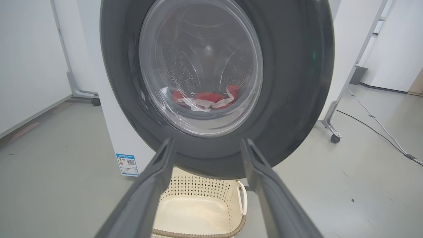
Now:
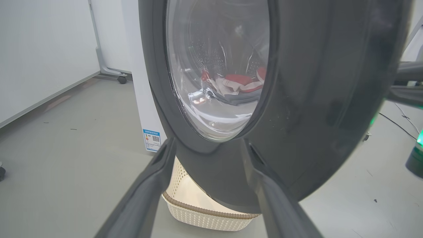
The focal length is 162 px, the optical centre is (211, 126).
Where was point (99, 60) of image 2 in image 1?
[71, 83]
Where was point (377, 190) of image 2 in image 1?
[351, 189]
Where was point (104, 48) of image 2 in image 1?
[76, 72]
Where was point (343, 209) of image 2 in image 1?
[322, 212]
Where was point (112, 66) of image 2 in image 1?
[85, 89]
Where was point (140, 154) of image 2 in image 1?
[116, 179]
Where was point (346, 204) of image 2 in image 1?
[325, 207]
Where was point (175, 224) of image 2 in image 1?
out of view
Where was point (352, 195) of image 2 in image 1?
[329, 197]
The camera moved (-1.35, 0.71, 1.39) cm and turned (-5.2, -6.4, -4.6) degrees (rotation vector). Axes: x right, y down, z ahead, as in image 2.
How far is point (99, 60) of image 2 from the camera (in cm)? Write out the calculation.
In image 1: (71, 83)
Lens distortion: too large to triangulate
Depth ~ 109.2 cm
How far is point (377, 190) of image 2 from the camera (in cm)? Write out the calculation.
In image 1: (351, 189)
Lens distortion: too large to triangulate
Depth ~ 59.7 cm
